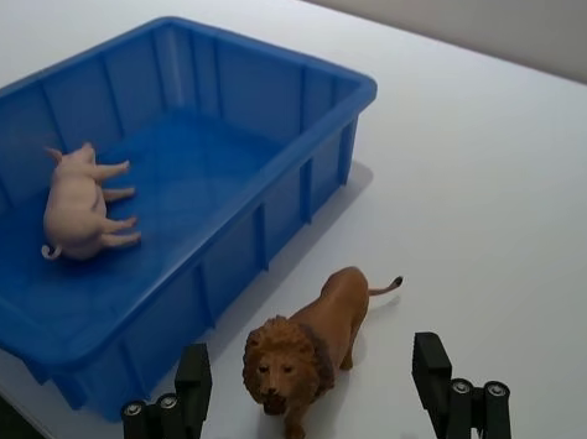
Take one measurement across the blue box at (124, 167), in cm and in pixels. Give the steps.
Real size ≈ 18.0 cm
Opposite edges: (26, 77), (248, 282)
Size in pixels = √((248 - 26)² + (282 - 77)²) = 302 px
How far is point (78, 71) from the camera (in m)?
0.309
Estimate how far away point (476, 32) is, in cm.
49.7
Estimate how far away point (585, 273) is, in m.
0.289
